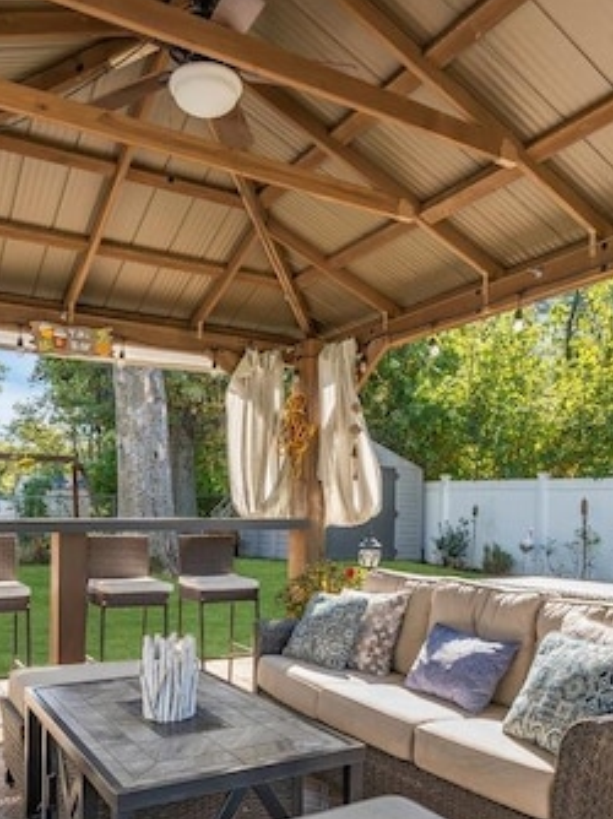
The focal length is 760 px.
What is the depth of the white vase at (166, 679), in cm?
282.4
